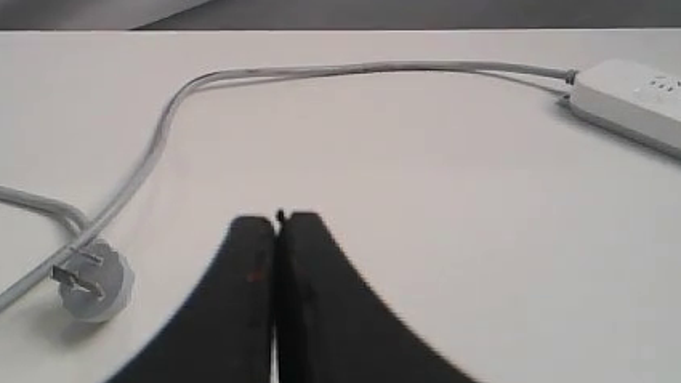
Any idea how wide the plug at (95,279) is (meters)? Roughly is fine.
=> 0.03 meters.
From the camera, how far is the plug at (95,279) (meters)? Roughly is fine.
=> 0.37 meters.
